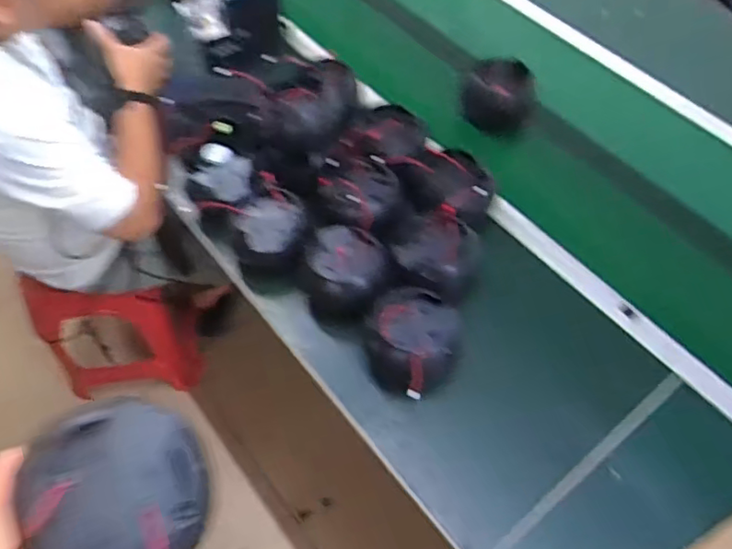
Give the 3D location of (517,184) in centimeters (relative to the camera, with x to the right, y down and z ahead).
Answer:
(36.0, -21.4, 145.8)

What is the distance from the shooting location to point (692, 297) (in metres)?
1.14

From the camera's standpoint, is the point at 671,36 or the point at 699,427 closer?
the point at 699,427

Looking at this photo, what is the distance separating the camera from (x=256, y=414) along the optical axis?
1.53 metres

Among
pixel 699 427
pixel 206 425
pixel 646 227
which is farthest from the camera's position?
pixel 206 425

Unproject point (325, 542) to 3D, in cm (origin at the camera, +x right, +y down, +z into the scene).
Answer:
(-9.3, 61.0, 137.7)

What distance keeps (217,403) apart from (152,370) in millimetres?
187

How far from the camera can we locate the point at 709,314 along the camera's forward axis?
3.698ft

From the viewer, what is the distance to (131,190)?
0.94 m

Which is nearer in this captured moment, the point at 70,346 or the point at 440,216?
the point at 440,216

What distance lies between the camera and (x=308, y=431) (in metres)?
1.46

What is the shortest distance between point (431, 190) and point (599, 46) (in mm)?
684

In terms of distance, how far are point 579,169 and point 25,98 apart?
3.153 ft

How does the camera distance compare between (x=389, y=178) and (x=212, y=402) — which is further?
(x=212, y=402)

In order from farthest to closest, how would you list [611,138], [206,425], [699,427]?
[206,425] > [611,138] > [699,427]

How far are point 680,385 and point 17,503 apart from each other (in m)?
0.79

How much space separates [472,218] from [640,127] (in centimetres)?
52.8

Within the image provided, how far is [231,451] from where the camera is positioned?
1.45 metres

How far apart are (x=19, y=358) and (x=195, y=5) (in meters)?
1.09

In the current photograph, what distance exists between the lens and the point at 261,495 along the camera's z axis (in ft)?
4.70

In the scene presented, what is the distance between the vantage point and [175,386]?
1535mm

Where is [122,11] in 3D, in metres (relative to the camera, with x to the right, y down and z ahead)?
(-0.453, -0.489, 1.113)

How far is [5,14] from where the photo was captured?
0.78m
